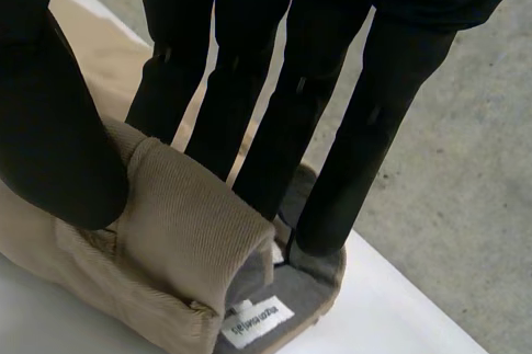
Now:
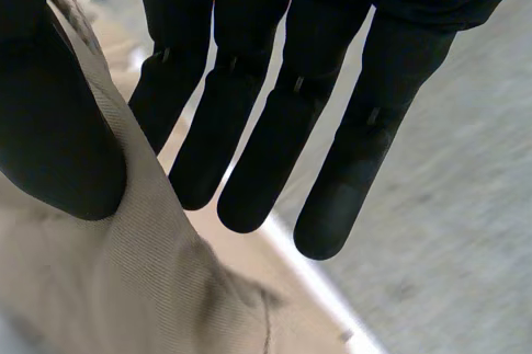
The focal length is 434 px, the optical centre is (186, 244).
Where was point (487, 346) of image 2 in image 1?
[468, 218]
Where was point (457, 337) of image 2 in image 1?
[439, 214]
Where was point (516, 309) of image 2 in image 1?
[492, 175]
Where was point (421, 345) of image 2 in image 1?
[405, 230]
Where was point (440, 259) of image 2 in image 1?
[414, 139]
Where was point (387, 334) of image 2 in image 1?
[371, 226]
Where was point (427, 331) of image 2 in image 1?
[409, 215]
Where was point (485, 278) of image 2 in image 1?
[460, 151]
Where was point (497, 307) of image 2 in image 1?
[474, 177]
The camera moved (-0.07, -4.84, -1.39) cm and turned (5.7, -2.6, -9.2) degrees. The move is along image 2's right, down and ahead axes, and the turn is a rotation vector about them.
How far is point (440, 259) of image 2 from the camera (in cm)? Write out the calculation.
Same point in image 1: (414, 139)
Lens distortion: small
With the camera's turn undone = (414, 139) rotated by (-5.7, 2.6, 9.2) degrees = (447, 221)
Shift in y = 221 - 259 = -38 px
Pixels from centre = 221 - 244 = -23 px
Depth = (focal length * move down - pixels from centre * move ahead) / shift = (434 * (-4.84) - (-23) * (-1.39)) / (-38) = (-2100.56 - 31.97) / (-38) = -2132.53 / (-38) = 56.1 cm
